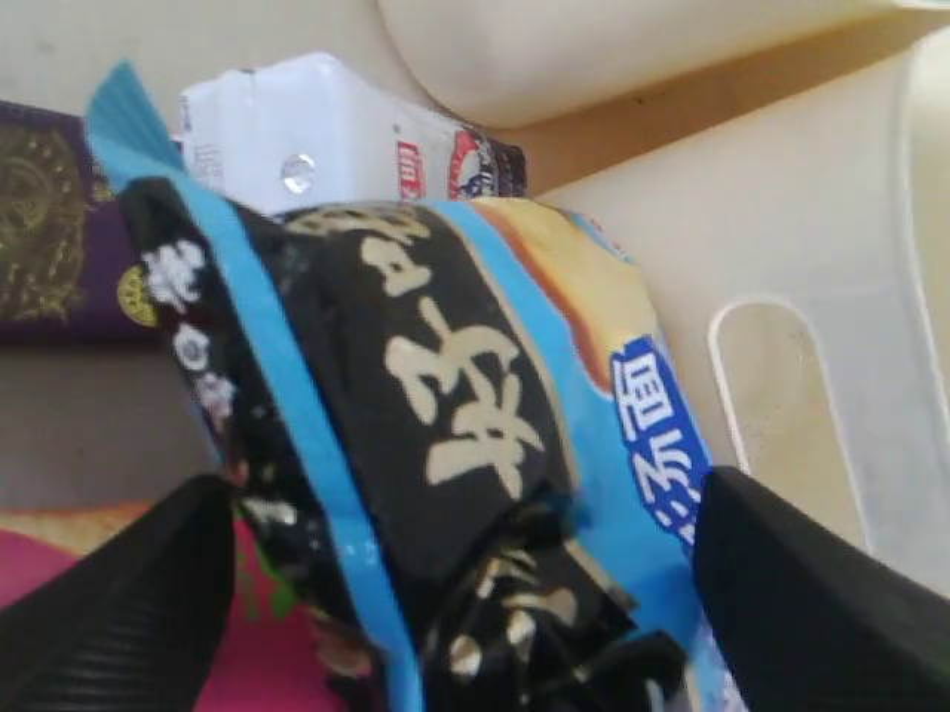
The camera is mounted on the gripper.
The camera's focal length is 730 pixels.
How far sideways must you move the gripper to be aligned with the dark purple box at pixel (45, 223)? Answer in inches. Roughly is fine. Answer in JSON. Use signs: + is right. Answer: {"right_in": -3}
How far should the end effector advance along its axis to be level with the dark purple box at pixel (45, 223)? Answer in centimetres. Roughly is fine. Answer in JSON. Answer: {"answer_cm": 5}
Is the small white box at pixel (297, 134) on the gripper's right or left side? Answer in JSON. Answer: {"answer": "left"}
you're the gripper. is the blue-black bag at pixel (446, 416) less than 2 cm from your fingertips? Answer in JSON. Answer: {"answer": false}
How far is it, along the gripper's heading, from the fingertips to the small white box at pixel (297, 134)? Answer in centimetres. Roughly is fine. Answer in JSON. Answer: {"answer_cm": 5}
